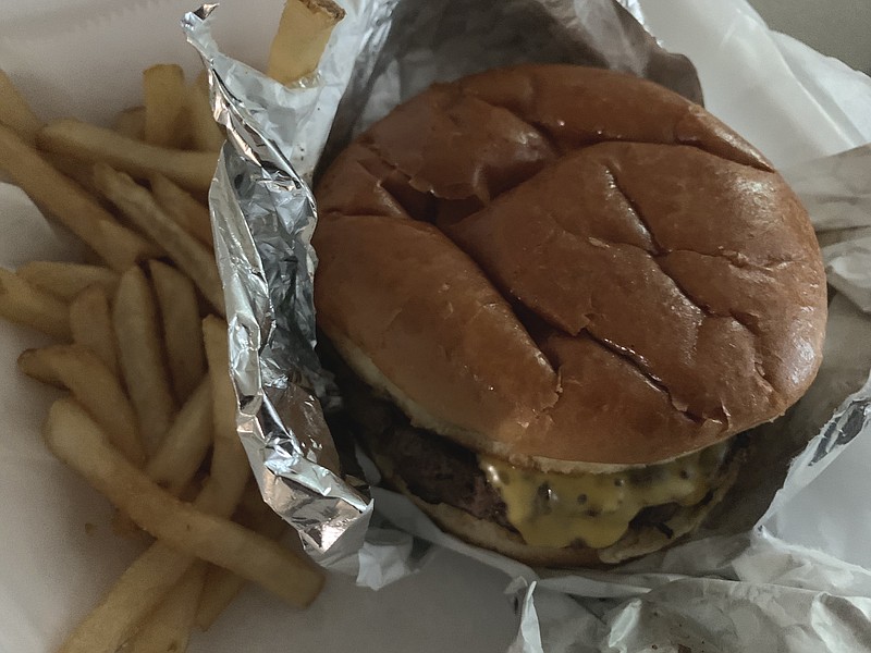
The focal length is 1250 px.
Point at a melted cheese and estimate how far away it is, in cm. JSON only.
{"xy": [596, 496], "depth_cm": 27.7}
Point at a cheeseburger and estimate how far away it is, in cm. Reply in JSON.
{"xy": [563, 305], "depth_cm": 26.6}
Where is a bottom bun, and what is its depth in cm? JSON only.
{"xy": [571, 554], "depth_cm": 29.4}
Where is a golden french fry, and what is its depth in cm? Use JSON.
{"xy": [174, 513], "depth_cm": 28.0}
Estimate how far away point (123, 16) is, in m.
0.332
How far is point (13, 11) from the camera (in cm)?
31.8
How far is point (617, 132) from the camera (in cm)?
29.8
